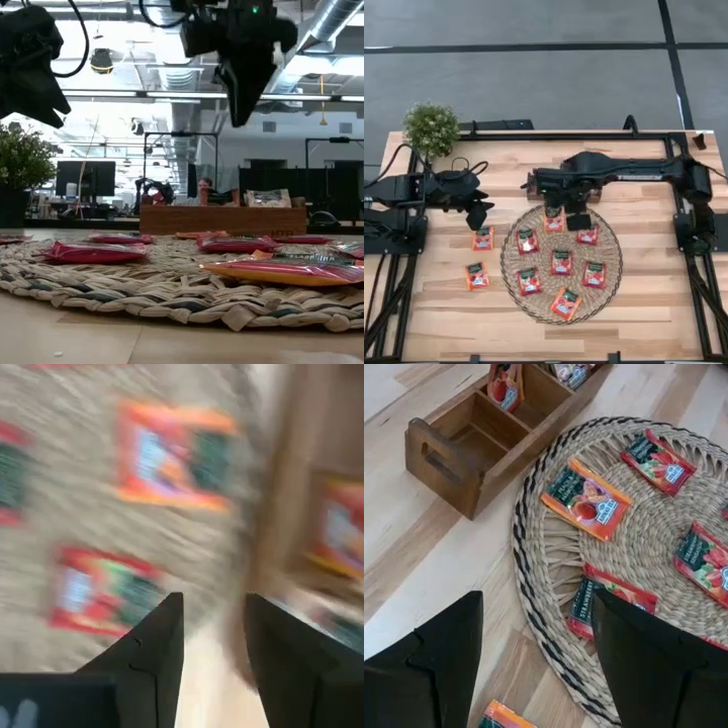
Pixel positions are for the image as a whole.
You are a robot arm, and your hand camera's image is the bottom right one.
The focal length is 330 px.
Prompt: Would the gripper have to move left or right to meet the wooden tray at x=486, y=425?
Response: From what I can see, left.

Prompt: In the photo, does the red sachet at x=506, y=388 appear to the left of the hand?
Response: Yes

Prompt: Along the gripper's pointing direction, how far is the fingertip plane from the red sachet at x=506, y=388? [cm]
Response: 25.8 cm more.

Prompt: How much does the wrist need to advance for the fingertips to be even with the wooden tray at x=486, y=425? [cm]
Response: Estimated 23.8 cm.

